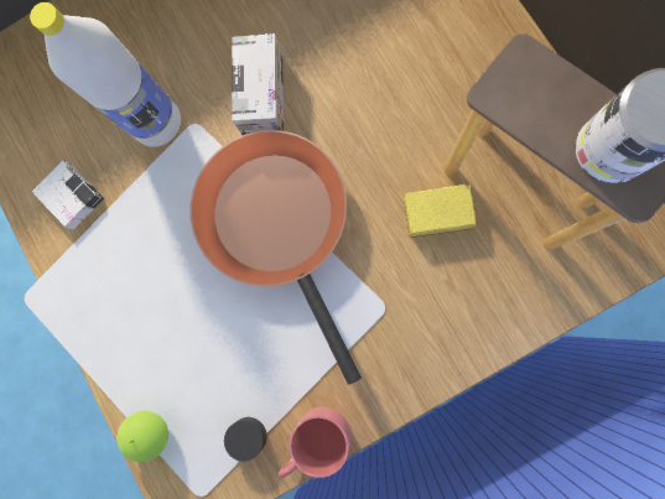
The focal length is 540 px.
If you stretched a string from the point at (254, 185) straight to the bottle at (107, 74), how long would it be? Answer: roughly 27.4 cm
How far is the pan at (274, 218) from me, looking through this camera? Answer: roughly 84.7 cm
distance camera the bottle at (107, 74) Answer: roughly 66.2 cm
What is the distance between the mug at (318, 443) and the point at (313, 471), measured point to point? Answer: roughly 6.7 cm
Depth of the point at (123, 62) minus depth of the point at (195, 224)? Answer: roughly -13.4 cm
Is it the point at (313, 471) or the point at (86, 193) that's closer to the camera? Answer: the point at (313, 471)
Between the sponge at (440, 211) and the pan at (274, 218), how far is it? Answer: roughly 25.4 cm
